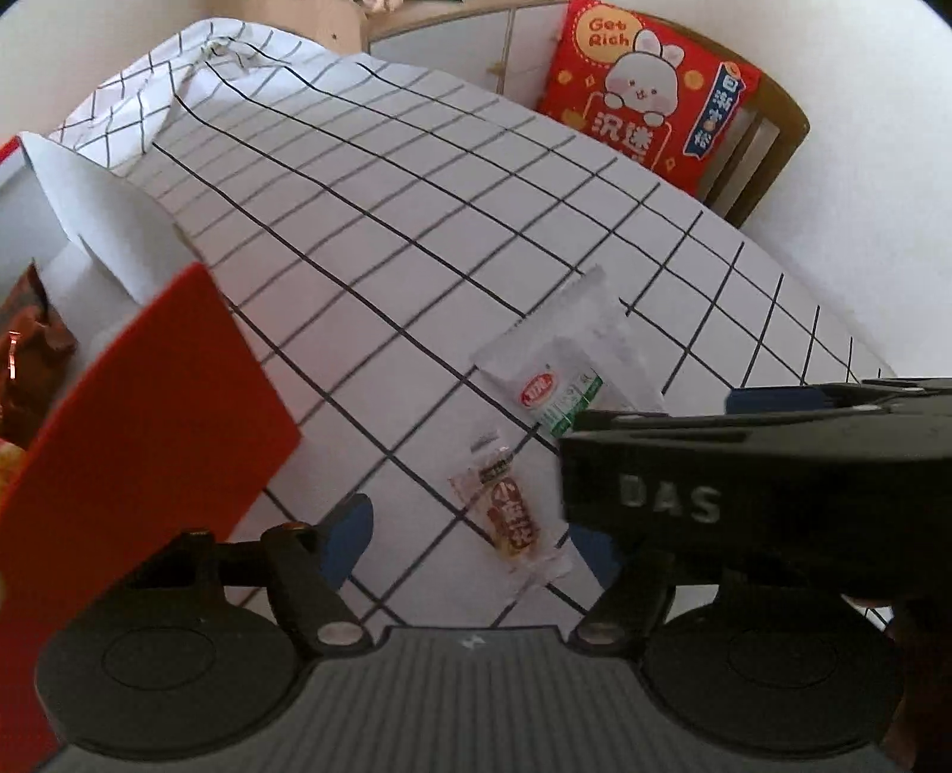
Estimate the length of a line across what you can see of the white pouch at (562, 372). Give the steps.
Physical size ≈ 5.6 cm
Edge pixels: (510, 399), (630, 339)
Size in pixels = √((630 - 510)² + (399 - 339)²) = 134 px
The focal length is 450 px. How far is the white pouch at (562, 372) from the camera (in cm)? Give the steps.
Depth = focal length · physical size / size in pixels = 450 · 5.6 / 134 = 18.8 cm
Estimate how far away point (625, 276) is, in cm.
23.3
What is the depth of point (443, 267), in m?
0.223
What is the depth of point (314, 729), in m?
0.039
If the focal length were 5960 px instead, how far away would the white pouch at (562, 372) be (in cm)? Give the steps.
Depth = focal length · physical size / size in pixels = 5960 · 5.6 / 134 = 249.1 cm
